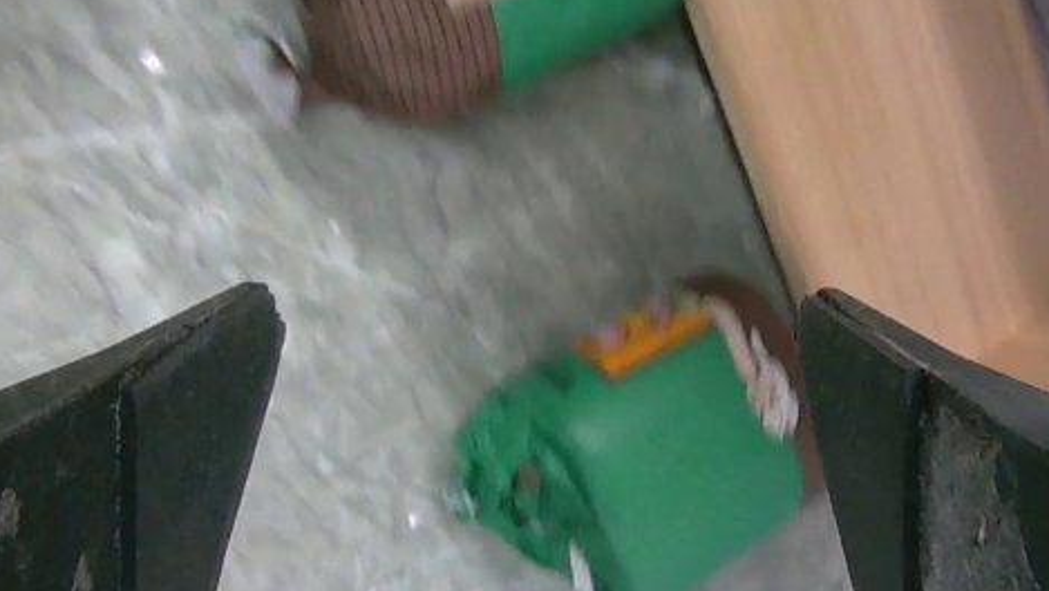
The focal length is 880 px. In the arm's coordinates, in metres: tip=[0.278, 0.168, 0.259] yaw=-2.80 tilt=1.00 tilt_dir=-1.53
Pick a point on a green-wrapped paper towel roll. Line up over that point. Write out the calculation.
Green-wrapped paper towel roll: pixel (636, 460)
Where the gripper would land: (316, 260)
Gap right in the picture ≈ 0.104 m
Gap up in the picture ≈ -0.073 m
Picture right, in the arm's axes = (cos(yaw), sin(yaw)) = (cos(-2.80), sin(-2.80)) = (-0.942, -0.335)
Picture up, in the arm's axes = (-sin(yaw), cos(yaw)) = (0.335, -0.942)
Move = gap right × picture right + gap up × picture up = 0.104 × (-0.942, -0.335) + (-0.073) × (0.335, -0.942) = (-0.122, 0.034) m
Target = tip + move = (0.278, 0.168) + (-0.122, 0.034) = (0.156, 0.202) m
Distance to move = √((-0.122)² + 0.034²) = 0.127 m
Already lined up (within 0.02 m)? 0.127 ≥ 0.02, so no
